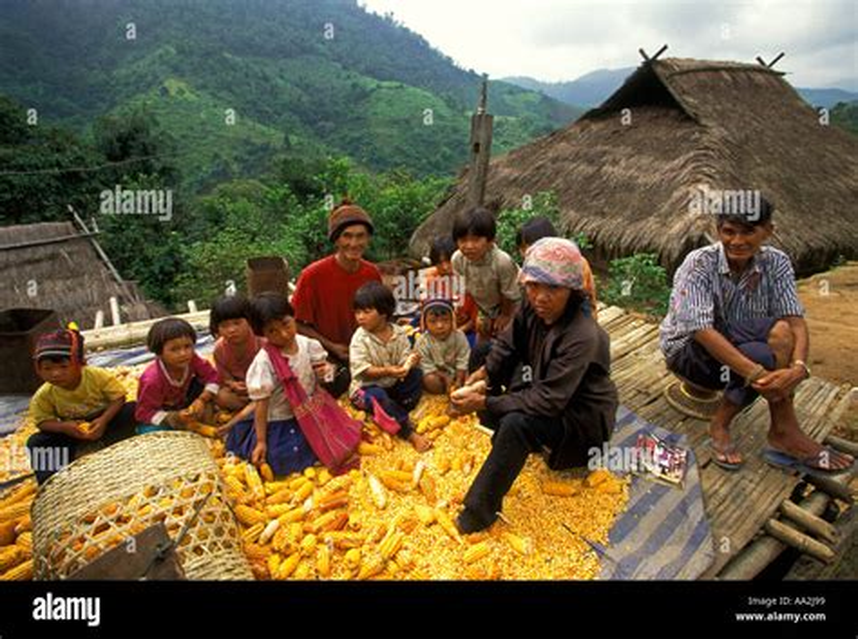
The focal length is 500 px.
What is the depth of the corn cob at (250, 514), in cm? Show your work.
Edge pixels: (233, 508), (267, 520)
True size: about 20.2 cm
Apparent size = sqrt((267 - 233)^2 + (520 - 508)^2) = 36 px
Depth = focal length * true size / apparent size = 500 * 20.2 / 36 = 280.6 cm
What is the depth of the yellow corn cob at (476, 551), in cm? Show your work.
Edge pixels: (462, 558), (490, 546)
True size: about 15.5 cm
Apparent size = sqrt((490 - 462)^2 + (558 - 546)^2) = 30 px
Depth = focal length * true size / apparent size = 500 * 15.5 / 30 = 258.3 cm
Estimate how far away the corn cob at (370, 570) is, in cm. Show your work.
Edge pixels: (358, 579), (383, 560)
True size: about 15.6 cm
Apparent size = sqrt((383 - 358)^2 + (579 - 560)^2) = 31 px
Depth = focal length * true size / apparent size = 500 * 15.6 / 31 = 251.6 cm
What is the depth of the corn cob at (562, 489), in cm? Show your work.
Edge pixels: (543, 487), (577, 490)
True size: about 20.1 cm
Apparent size = sqrt((577 - 543)^2 + (490 - 487)^2) = 34 px
Depth = focal length * true size / apparent size = 500 * 20.1 / 34 = 295.6 cm
